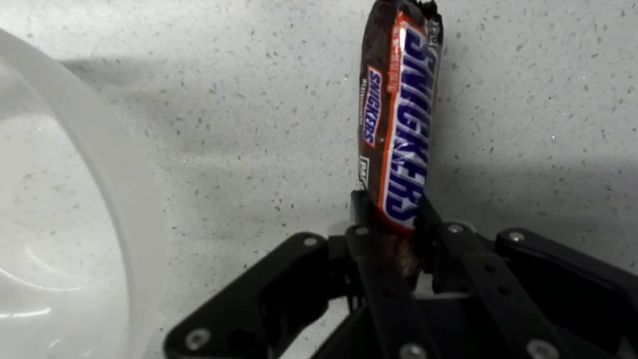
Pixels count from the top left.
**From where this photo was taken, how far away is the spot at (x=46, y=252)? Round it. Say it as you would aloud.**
Twenty-two centimetres.

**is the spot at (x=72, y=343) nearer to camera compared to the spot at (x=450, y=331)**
No.

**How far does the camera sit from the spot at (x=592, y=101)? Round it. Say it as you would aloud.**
Nineteen centimetres.

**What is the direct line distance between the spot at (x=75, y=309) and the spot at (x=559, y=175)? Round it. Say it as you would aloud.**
Twenty-nine centimetres.

